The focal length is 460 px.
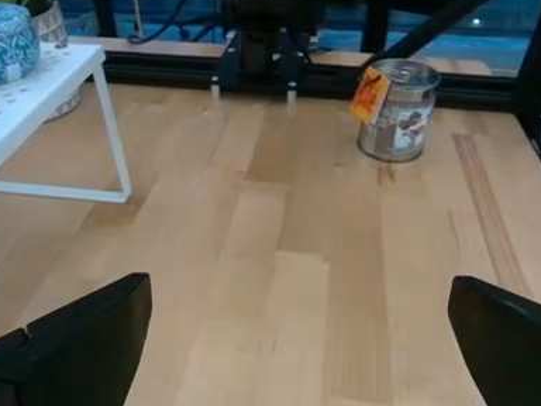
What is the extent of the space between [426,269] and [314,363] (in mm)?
140

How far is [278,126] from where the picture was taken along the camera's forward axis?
595 millimetres

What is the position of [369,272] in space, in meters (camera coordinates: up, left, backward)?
(-0.060, -0.085, -0.396)

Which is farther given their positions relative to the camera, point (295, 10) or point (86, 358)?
point (295, 10)

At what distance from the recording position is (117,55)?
2.368 feet

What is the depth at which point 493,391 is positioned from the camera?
90 mm

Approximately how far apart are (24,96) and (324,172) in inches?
12.26

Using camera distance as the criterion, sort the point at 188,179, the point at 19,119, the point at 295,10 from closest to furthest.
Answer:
the point at 19,119 → the point at 188,179 → the point at 295,10

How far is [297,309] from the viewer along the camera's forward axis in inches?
14.29

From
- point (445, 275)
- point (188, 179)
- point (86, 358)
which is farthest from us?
point (188, 179)

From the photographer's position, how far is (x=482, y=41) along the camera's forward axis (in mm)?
3210

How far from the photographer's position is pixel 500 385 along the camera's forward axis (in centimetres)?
8.8

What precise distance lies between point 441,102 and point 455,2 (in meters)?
0.132

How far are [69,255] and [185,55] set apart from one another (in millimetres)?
434

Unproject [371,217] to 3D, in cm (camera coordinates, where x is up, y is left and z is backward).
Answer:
(-1.5, -9.9, -45.4)

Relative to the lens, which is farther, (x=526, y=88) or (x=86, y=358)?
(x=526, y=88)

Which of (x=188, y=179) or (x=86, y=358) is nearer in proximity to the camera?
(x=86, y=358)

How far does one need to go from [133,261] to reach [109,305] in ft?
1.084

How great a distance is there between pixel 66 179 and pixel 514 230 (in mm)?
464

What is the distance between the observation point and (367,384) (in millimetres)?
314

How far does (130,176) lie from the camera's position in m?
0.500

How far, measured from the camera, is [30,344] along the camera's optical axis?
0.067m

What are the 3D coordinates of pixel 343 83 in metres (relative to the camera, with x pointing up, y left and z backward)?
(0.167, -0.101, -0.649)
